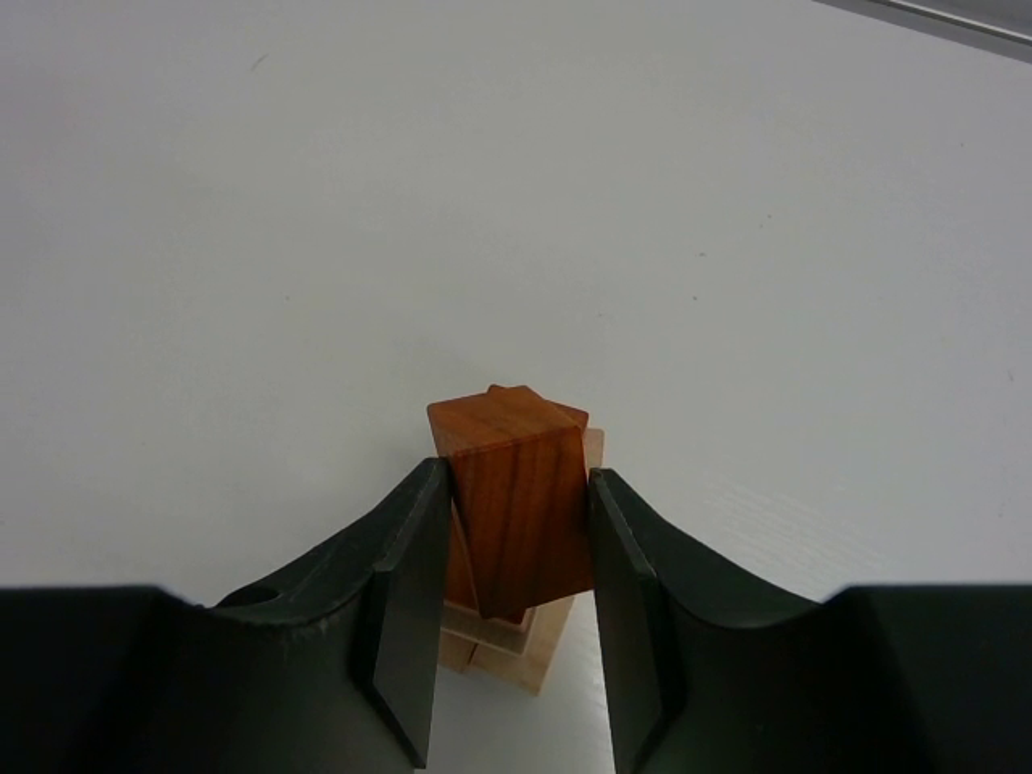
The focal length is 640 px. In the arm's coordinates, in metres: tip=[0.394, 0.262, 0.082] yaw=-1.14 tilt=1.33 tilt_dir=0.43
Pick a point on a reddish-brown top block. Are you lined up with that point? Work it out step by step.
Reddish-brown top block: pixel (510, 444)
Going straight down, the gripper lands at: (515, 486)
Gap right in the picture ≈ -0.001 m
Gap up in the picture ≈ 0.005 m
Picture right, in the arm's axes = (cos(yaw), sin(yaw)) = (cos(-1.14), sin(-1.14)) = (0.418, -0.909)
Picture up, in the arm's axes = (-sin(yaw), cos(yaw)) = (0.909, 0.418)
Move = gap right · picture right + gap up · picture up = -0.001 · (0.418, -0.909) + 0.005 · (0.909, 0.418) = (0.004, 0.003) m
Goal = tip + move = (0.394, 0.262) + (0.004, 0.003) = (0.398, 0.265) m
Distance to move = √(0.004² + 0.003²) = 0.005 m
Lined up (within 0.02 m)? 0.005 < 0.02, so yes
